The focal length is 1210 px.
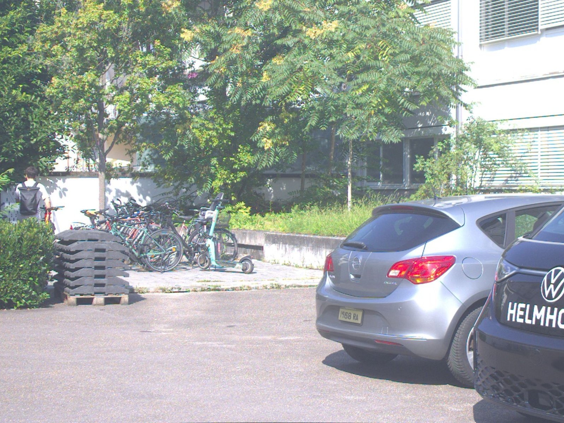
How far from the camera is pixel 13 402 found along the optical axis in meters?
8.50

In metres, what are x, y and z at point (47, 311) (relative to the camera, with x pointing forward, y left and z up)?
(15.26, 2.97, -1.25)

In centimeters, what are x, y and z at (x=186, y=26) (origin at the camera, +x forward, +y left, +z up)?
(2526, 200, 385)

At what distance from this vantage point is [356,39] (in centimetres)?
2313

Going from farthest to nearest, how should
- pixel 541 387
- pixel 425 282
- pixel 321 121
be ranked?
1. pixel 321 121
2. pixel 425 282
3. pixel 541 387

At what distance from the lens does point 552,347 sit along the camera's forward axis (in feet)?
22.3

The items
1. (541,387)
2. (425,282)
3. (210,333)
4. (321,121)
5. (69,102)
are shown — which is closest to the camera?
(541,387)

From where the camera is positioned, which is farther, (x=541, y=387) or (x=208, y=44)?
(x=208, y=44)

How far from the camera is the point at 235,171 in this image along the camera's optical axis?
25.2m

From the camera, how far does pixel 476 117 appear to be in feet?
86.6

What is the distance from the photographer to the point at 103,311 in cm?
1528

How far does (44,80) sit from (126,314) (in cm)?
1463

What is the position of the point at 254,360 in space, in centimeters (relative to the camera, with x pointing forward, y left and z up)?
(1099, 25, -135)

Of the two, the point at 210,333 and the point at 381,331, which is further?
the point at 210,333

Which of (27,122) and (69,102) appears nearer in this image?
(69,102)

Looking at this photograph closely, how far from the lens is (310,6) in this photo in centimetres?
2367

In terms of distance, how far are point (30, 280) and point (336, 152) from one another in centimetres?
1252

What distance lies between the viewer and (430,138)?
28.4 meters

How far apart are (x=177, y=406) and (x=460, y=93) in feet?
48.3

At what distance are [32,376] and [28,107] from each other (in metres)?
18.9

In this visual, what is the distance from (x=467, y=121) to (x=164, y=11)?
638 centimetres

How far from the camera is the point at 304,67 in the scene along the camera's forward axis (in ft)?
73.8

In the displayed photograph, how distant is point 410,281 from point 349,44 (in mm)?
14847
